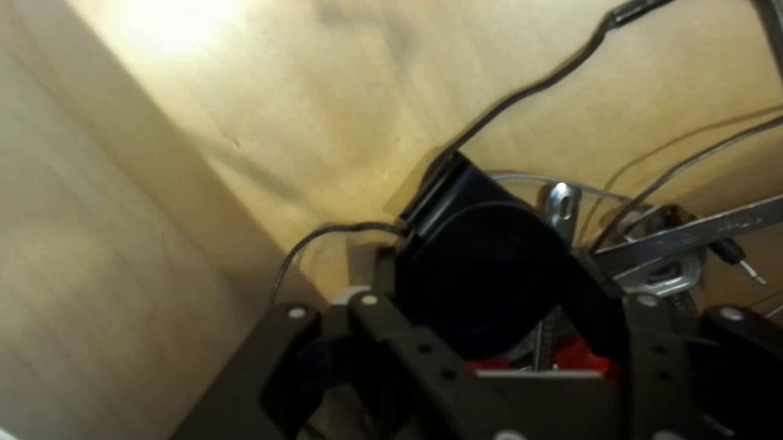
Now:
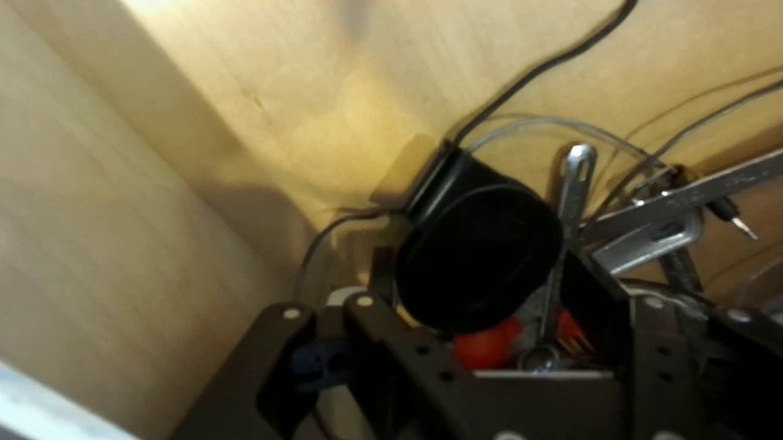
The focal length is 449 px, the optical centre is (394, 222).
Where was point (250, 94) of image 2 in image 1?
[228, 134]
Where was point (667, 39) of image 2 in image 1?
[638, 79]
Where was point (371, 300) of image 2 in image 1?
on the gripper
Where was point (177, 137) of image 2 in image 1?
[161, 174]
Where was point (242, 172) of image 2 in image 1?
[222, 208]
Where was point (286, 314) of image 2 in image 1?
on the gripper
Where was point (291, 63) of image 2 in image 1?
[266, 106]
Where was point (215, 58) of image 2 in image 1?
[195, 102]
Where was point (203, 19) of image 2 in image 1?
[185, 67]
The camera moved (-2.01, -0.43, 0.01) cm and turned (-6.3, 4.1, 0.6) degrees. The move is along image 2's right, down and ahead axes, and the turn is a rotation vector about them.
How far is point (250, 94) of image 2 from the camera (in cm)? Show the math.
Same point in image 1: (228, 134)
Lens distortion: small
Corrected for the turn = (228, 134) rotated by (6.3, -4.1, -0.6) degrees = (184, 80)
Disparity in x = 184 - 250 = -66 px
Pixels from centre = 184 - 394 = -210 px
Depth = (focal length × move right - pixels from centre × move ahead) / disparity = (449 × (-2.01) - (-210) × 0.01) / (-66) = (-902.49 - (-2.1)) / (-66) = -900.39 / (-66) = 13.6 cm
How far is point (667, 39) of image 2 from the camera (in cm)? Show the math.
Same point in image 1: (638, 79)
Lens distortion: small
Corrected for the turn = (638, 79) rotated by (6.3, -4.1, -0.6) degrees = (605, 26)
Disparity in x = 605 - 667 = -62 px
Pixels from centre = 605 - 394 = 211 px
Depth = (focal length × move right - pixels from centre × move ahead) / disparity = (449 × (-2.01) - 211 × 0.01) / (-62) = (-902.49 - 2.11) / (-62) = -904.6 / (-62) = 14.6 cm
